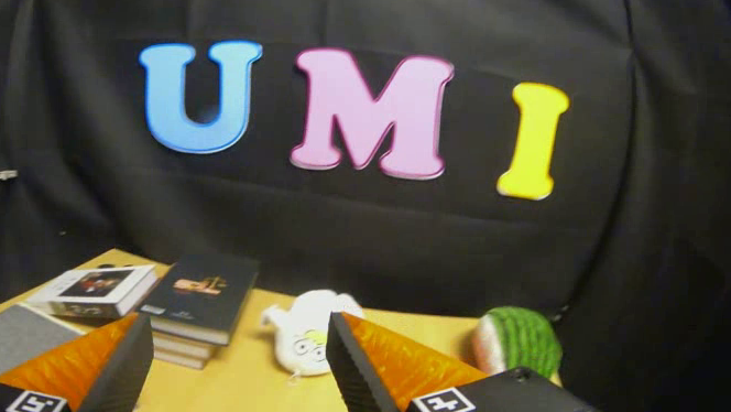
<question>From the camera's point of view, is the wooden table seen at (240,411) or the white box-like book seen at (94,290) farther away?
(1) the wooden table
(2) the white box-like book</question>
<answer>(2)</answer>
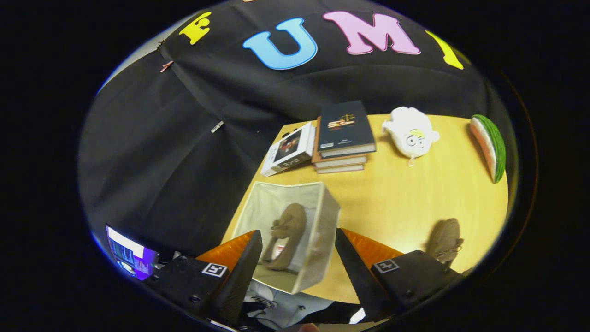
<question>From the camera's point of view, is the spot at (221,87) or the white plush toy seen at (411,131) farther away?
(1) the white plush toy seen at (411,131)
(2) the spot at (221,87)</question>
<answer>(2)</answer>
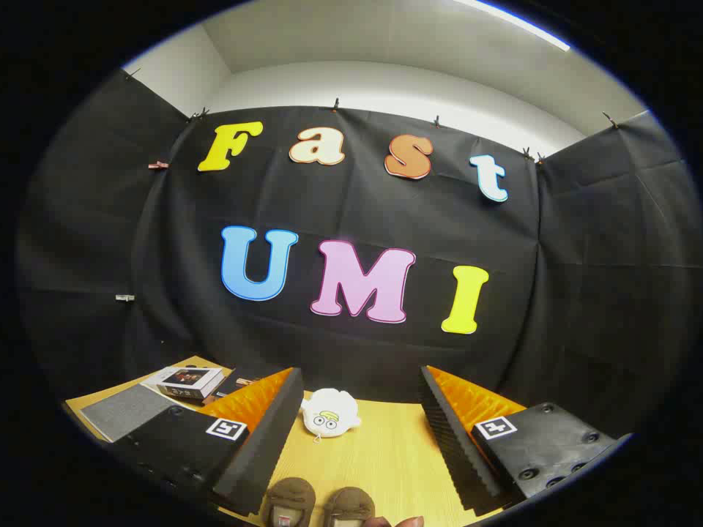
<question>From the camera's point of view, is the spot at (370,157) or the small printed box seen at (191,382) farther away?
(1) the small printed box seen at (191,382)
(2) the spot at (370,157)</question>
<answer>(2)</answer>
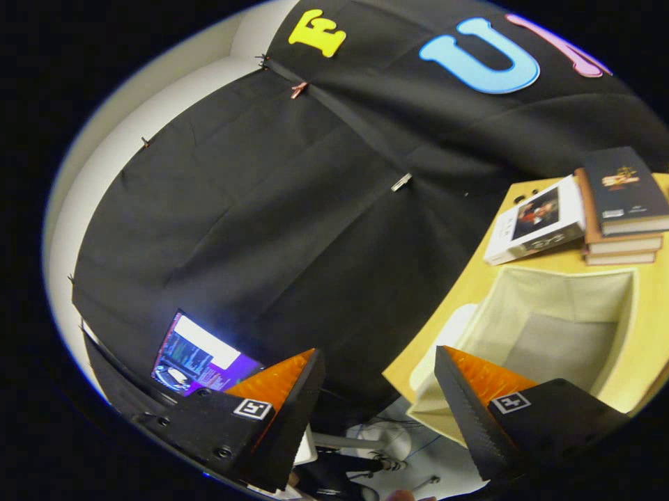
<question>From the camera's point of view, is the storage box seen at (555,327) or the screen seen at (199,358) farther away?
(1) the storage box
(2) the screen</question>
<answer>(2)</answer>
